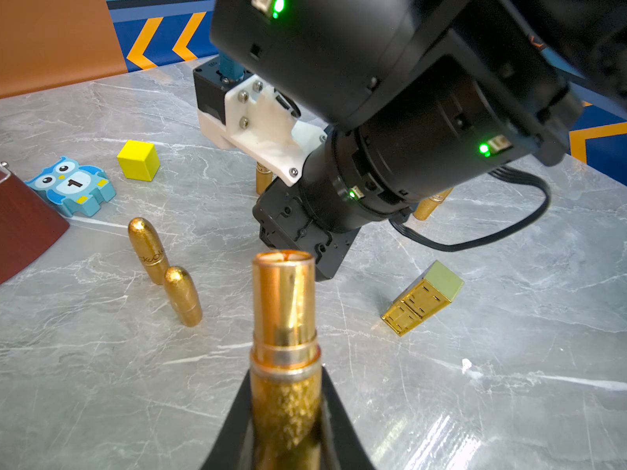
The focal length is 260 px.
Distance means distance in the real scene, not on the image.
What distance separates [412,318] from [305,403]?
0.185 metres

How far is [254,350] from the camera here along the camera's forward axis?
0.065 m

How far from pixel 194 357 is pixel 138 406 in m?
0.045

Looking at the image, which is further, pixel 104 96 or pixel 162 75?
pixel 162 75

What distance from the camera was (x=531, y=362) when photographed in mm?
264

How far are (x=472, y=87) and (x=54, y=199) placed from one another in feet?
1.090

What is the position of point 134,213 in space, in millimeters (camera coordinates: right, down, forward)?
(-190, -21, 260)

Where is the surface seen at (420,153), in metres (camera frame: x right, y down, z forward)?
(0.044, -0.032, 0.114)

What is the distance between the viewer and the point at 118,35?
39.6 cm

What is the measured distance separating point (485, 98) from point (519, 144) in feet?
0.066

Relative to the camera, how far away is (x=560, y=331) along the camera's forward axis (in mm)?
290

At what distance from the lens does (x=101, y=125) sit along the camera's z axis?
12.73 inches

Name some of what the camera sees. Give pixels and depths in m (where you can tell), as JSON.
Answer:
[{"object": "lipstick", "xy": [284, 321]}, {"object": "owl block", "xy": [69, 185], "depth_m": 0.241}]

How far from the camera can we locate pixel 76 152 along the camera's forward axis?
289 mm

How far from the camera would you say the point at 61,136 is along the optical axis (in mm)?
298

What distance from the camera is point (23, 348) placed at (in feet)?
0.582

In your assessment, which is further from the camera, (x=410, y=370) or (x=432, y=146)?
(x=410, y=370)

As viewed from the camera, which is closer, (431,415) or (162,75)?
(431,415)
